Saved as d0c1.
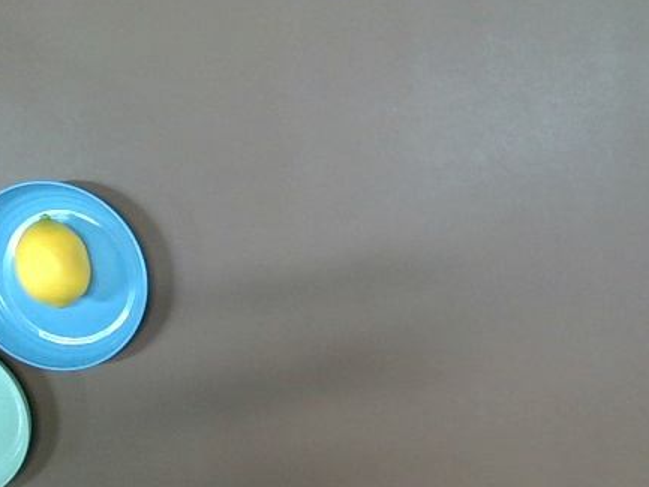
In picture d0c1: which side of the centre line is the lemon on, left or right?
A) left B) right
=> A
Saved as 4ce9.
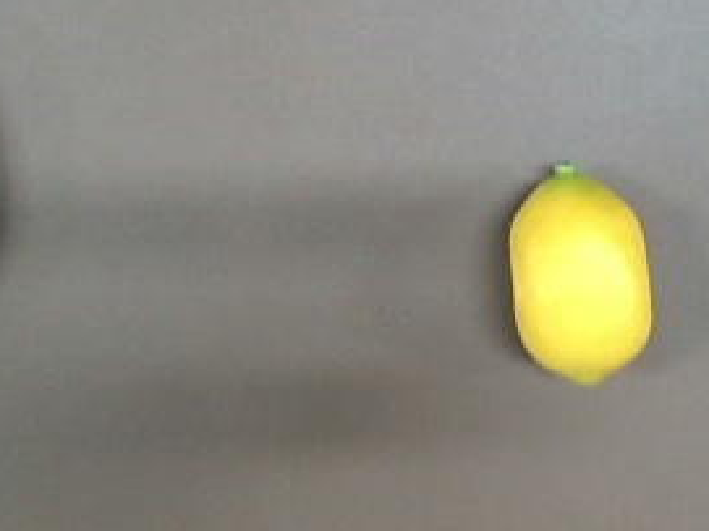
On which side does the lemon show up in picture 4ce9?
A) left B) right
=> B
